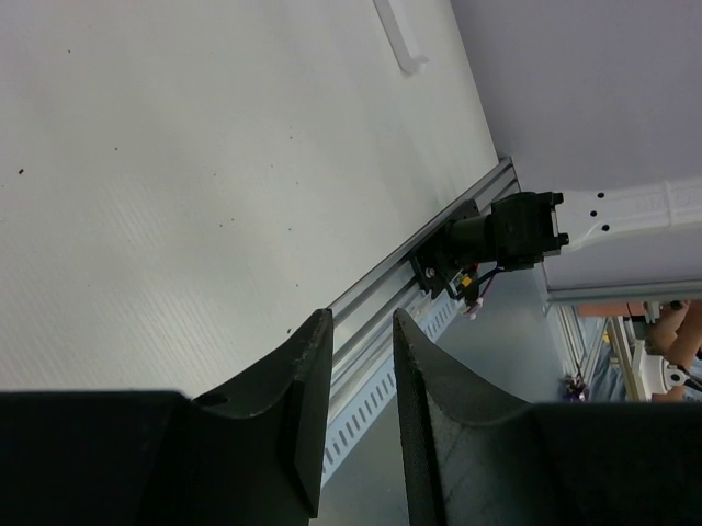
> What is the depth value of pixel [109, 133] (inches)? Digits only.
11
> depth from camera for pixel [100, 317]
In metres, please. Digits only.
0.26
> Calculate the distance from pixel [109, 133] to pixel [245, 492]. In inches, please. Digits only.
11
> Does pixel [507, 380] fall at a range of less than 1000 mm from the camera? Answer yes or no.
yes
